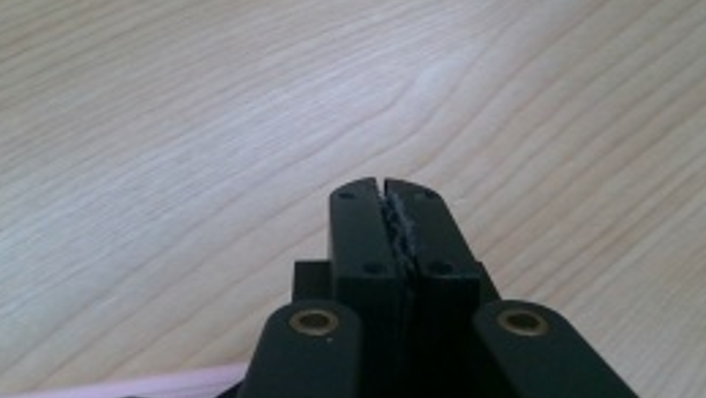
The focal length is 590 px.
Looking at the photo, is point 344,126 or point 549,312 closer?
point 549,312

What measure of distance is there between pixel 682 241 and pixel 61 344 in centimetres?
17.3

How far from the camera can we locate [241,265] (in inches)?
5.72

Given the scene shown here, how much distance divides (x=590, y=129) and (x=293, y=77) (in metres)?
0.090

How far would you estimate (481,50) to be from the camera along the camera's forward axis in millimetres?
177

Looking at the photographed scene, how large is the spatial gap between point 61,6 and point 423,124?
0.100 metres

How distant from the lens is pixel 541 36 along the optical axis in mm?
183

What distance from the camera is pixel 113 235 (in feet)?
0.457

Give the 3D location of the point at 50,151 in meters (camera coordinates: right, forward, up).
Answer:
(-0.073, 0.140, 0.012)

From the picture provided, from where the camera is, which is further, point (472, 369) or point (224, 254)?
point (224, 254)

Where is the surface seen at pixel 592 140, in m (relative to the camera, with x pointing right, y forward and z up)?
(0.071, 0.180, 0.017)

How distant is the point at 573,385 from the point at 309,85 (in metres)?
0.115

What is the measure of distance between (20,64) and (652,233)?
0.587ft

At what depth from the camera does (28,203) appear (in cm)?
13.6

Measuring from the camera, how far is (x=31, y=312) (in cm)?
13.1

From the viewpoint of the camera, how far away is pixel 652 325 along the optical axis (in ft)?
0.560

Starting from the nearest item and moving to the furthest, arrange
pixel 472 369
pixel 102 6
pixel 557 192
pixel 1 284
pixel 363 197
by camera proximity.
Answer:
1. pixel 472 369
2. pixel 363 197
3. pixel 1 284
4. pixel 102 6
5. pixel 557 192

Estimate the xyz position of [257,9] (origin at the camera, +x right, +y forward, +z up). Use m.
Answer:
(-0.026, 0.162, 0.052)

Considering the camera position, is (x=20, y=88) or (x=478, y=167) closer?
(x=20, y=88)

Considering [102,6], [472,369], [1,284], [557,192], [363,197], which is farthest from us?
[557,192]

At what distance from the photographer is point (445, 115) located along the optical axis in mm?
169

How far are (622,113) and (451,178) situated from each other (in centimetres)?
6.2

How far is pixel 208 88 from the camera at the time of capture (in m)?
0.154
